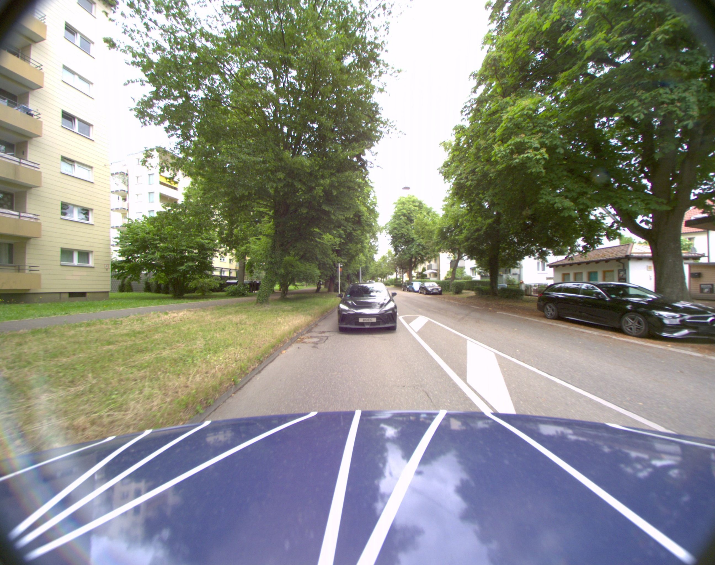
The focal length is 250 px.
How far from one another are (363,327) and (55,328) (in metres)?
9.11

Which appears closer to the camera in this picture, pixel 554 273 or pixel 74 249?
pixel 74 249

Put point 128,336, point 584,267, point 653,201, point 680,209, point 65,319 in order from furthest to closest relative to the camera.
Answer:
point 584,267, point 65,319, point 680,209, point 653,201, point 128,336

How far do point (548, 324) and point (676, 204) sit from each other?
5132mm

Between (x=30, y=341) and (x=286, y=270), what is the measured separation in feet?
34.5

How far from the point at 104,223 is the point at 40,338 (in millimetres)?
14383

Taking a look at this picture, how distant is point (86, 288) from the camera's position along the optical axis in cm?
1530

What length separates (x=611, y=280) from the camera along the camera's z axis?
17658 mm

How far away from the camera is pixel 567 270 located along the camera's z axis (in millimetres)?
21056

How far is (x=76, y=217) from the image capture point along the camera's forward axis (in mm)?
14960

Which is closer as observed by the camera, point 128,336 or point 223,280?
point 128,336

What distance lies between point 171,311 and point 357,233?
1490cm

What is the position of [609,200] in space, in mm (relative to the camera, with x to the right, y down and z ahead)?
(7599, -2561, 7621)

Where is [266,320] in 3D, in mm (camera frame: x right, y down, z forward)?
(-3177, 1227, 8648)

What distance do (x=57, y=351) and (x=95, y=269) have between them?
15.7 metres

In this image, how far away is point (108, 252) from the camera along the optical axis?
16353 mm

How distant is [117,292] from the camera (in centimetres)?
2240

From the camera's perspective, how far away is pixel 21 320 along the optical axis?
8202 mm

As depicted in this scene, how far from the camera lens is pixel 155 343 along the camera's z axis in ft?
18.0

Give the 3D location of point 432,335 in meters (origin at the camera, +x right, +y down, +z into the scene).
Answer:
(2.17, 1.49, 7.44)

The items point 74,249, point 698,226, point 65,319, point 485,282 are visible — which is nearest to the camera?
point 65,319

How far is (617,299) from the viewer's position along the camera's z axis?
8.26 metres
